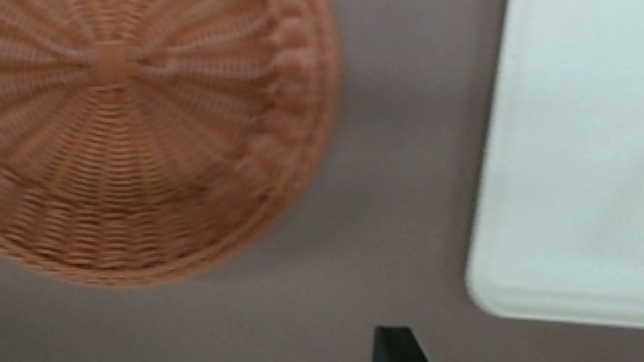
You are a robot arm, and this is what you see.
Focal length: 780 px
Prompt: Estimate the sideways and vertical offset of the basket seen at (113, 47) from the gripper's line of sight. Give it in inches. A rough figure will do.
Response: Left by 2 inches / up by 1 inch

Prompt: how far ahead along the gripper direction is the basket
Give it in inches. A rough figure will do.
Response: 15 inches

